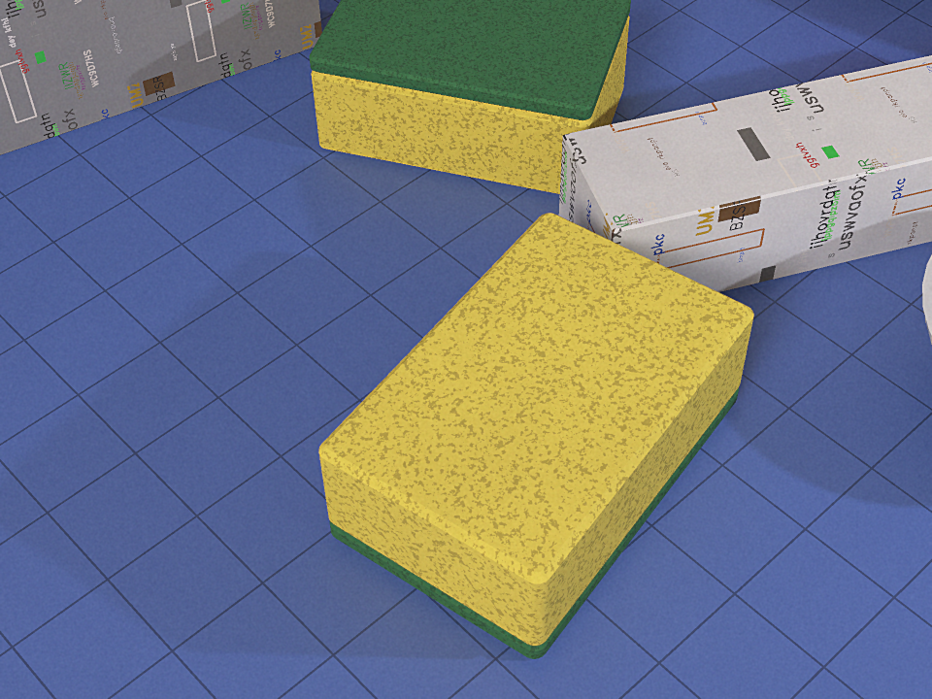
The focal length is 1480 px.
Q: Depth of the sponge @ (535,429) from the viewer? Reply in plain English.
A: Its depth is about 37.7cm.
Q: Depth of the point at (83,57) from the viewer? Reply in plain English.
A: Its depth is about 49.4cm.
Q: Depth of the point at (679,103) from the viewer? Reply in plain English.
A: Its depth is about 51.8cm.
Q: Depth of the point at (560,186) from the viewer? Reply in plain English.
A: Its depth is about 46.7cm.
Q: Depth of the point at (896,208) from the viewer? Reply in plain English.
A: Its depth is about 45.4cm.
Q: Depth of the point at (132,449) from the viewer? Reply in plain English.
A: Its depth is about 42.4cm.
